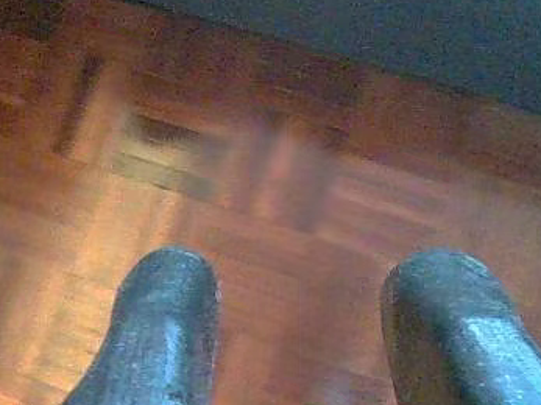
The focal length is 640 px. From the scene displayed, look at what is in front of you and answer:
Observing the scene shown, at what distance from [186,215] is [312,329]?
0.625 ft

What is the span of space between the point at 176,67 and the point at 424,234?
1.129 feet

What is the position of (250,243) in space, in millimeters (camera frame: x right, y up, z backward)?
(-23, -47, -699)

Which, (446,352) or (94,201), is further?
(94,201)

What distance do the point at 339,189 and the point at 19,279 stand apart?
0.377m

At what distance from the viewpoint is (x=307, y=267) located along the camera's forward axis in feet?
2.263

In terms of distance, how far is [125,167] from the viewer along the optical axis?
726 mm

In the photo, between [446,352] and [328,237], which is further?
[328,237]

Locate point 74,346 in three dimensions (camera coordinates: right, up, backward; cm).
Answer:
(-21.8, -16.1, -68.0)

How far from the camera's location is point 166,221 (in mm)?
710

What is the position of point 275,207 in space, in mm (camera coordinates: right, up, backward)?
(5, -7, -707)

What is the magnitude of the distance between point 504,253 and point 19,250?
0.543m

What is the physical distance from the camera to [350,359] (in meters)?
0.665

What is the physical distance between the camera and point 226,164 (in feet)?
2.365

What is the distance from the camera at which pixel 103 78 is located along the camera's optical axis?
0.752 m

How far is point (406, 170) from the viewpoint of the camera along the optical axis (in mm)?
708

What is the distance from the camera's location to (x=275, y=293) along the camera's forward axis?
68.4 centimetres

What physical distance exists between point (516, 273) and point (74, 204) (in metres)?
0.500

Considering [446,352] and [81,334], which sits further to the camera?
[81,334]

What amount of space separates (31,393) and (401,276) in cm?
67.2

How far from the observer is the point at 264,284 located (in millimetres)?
688
